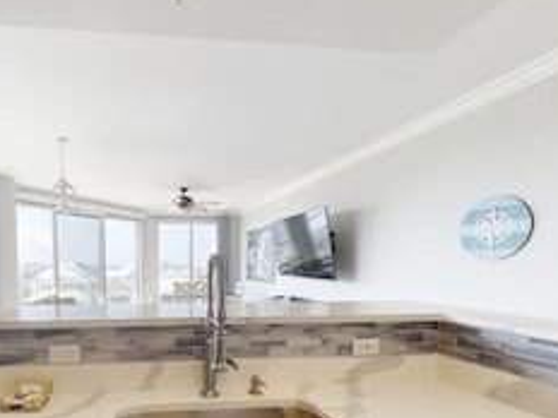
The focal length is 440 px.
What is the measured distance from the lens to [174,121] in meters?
3.31

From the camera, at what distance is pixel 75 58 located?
219 cm

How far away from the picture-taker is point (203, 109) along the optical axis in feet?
10.3

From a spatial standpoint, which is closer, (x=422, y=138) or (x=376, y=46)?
(x=376, y=46)

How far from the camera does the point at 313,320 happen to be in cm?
151

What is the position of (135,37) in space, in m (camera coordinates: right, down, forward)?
(-0.73, -0.77, 2.09)

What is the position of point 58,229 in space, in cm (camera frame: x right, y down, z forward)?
(-337, 31, 587)

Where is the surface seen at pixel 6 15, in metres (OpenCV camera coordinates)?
(-1.03, -0.70, 1.52)

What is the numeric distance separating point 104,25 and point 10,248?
157 inches

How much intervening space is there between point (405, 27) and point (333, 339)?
1.20 meters

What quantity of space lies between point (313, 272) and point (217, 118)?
220 centimetres

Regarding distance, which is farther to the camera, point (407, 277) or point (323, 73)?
point (407, 277)

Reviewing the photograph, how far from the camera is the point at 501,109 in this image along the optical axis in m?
3.28

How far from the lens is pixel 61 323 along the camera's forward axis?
1.18m

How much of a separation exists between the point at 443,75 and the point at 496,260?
118cm

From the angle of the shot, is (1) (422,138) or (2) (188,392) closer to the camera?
(2) (188,392)

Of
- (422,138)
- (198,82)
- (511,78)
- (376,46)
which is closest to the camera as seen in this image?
(376,46)

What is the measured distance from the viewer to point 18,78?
2.31m

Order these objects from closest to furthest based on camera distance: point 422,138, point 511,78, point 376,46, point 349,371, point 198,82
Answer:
point 349,371 < point 376,46 < point 198,82 < point 511,78 < point 422,138

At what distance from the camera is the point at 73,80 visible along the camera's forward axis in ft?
7.95

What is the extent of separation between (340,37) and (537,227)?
1737 mm

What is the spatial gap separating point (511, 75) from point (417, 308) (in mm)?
1905

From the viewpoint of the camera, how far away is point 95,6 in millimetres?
1557
